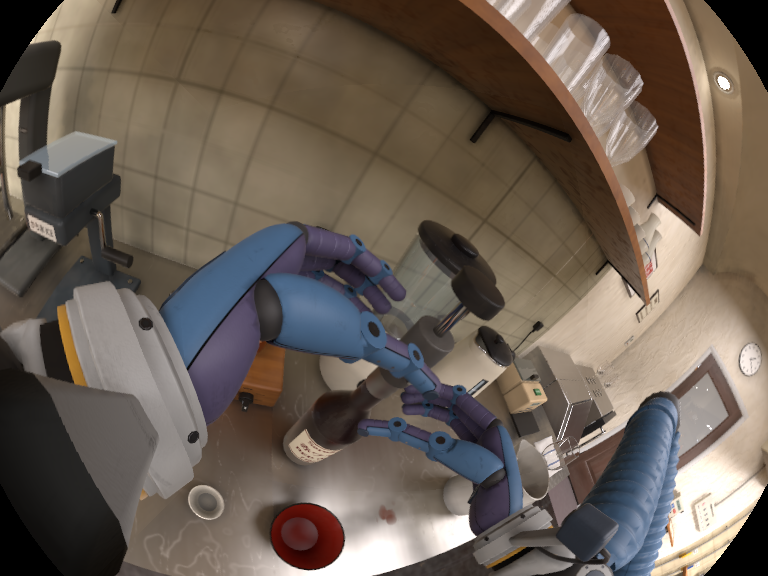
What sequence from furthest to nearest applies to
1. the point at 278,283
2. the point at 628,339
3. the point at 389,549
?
the point at 628,339, the point at 389,549, the point at 278,283

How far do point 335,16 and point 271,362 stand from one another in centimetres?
57.5

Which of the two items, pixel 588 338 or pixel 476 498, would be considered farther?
pixel 588 338

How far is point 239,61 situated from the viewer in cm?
25.8

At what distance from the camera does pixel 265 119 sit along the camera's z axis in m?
0.34

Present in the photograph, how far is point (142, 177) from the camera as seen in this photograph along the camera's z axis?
331mm

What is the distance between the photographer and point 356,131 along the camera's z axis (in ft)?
1.28

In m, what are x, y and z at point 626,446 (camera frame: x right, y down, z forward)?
(0.296, 0.193, 0.173)

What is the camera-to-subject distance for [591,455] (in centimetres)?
171.4

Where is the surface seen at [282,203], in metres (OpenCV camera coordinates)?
(-0.195, -0.163, 0.456)

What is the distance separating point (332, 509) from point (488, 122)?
2.440ft

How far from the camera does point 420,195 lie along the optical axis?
0.49 m

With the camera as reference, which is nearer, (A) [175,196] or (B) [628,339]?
(A) [175,196]

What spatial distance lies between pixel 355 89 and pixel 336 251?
0.35 metres

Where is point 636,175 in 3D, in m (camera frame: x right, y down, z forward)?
(0.816, -0.364, 0.495)

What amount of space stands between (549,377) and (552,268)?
0.57m

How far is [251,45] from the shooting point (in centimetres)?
24.4

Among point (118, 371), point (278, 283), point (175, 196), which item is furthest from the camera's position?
point (175, 196)

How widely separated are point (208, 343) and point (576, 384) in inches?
59.72

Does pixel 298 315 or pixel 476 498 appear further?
pixel 476 498

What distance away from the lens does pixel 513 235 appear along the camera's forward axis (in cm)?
60.0

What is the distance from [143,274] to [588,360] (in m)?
2.52

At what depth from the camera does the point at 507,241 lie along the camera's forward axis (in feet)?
2.00
